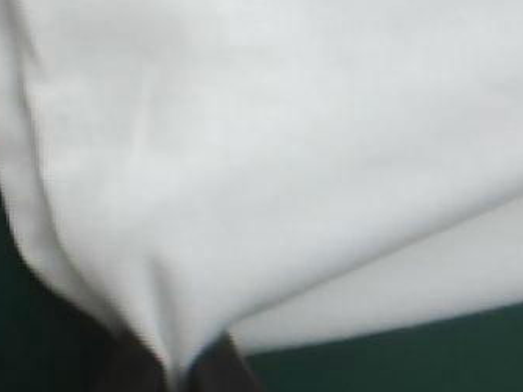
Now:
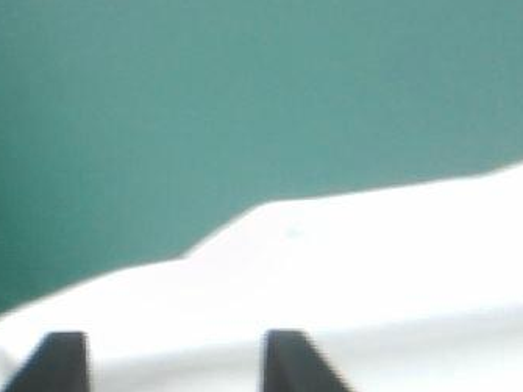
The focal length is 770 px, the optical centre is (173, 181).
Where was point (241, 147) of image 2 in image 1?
out of view
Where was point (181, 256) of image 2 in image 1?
out of view
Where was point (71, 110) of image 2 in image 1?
out of view
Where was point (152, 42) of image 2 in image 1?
out of view
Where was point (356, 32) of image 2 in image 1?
out of view
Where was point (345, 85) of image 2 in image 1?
out of view
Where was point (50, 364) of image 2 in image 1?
on the gripper
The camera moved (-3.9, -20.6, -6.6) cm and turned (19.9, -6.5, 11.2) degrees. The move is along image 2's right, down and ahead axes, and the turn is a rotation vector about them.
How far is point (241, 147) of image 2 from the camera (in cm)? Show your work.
Match in image 1: out of view, so can't triangulate
Estimated depth ≈ 25.8 cm
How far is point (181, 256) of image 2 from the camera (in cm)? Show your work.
Match in image 1: out of view, so can't triangulate
Estimated depth ≈ 24.7 cm
